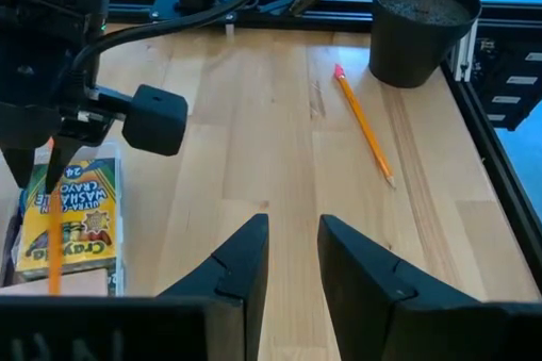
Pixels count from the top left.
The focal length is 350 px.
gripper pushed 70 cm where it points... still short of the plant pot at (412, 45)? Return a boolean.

false

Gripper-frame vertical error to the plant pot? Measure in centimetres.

5.9 up

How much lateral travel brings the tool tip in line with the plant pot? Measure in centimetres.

15.9 to the right

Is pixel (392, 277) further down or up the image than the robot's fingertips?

down

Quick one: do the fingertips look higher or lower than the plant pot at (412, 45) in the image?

lower

